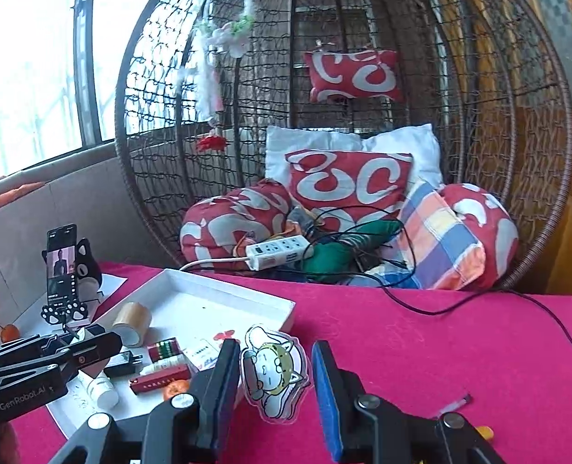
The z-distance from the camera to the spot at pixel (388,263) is 56.4 centimeters.
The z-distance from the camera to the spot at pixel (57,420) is 18.2 centimeters.
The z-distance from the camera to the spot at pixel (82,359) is 14.2 centimeters.
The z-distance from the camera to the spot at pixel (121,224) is 72.0 centimeters.
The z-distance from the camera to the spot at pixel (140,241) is 79.3 centimeters.
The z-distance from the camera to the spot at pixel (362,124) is 95.4 centimeters.
